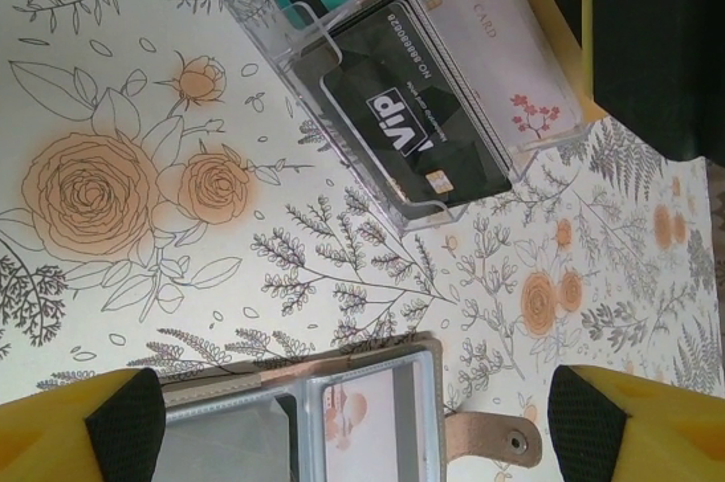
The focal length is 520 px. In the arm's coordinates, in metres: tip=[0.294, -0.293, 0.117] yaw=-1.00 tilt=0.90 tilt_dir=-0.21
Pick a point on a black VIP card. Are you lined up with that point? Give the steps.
Black VIP card: at (391, 88)
Spot straight below the gripper: (152, 342)
Error right in the picture ≈ 0.077 m
Error up in the picture ≈ 0.093 m
Picture right, in the arm's axes = (cos(yaw), sin(yaw)) = (cos(-1.00), sin(-1.00)) = (0.540, -0.841)
Picture up, in the arm's axes = (-sin(yaw), cos(yaw)) = (0.841, 0.540)
Move = error right × picture right + error up × picture up = 0.077 × (0.540, -0.841) + 0.093 × (0.841, 0.540) = (0.120, -0.015) m
Goal = tip + move = (0.294, -0.293) + (0.120, -0.015) = (0.414, -0.308) m
Length of the move = √(0.120² + (-0.015)²) = 0.121 m
Lined up (within 0.02 m)? 0.121 ≥ 0.02, so no
